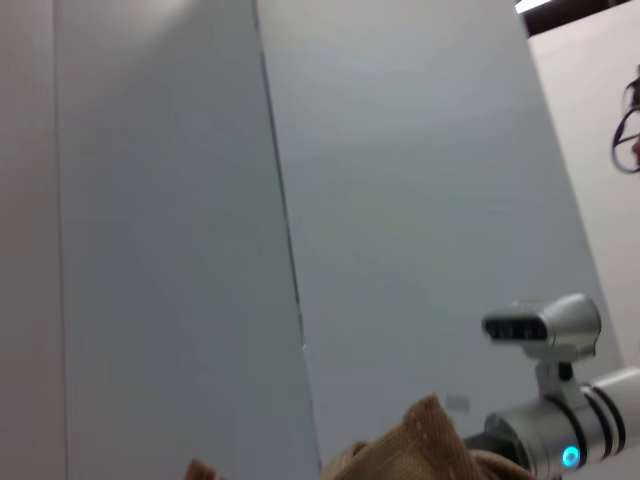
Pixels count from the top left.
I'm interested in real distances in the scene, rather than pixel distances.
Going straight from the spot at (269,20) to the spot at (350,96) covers 235 mm.
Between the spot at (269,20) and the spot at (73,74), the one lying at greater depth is the spot at (269,20).
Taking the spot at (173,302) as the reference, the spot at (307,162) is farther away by 316 mm.
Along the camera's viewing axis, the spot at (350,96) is 1018 mm out.
